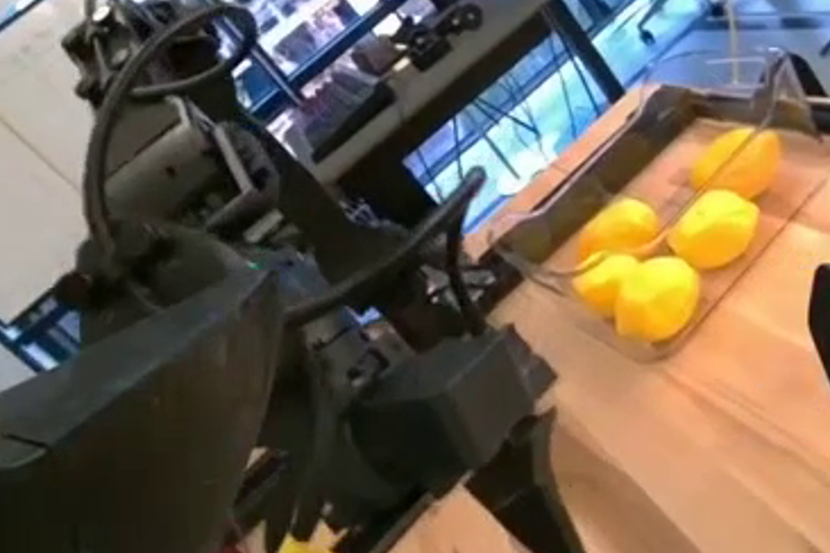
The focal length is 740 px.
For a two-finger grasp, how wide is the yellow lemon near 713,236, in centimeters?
Around 5.2 centimeters across.
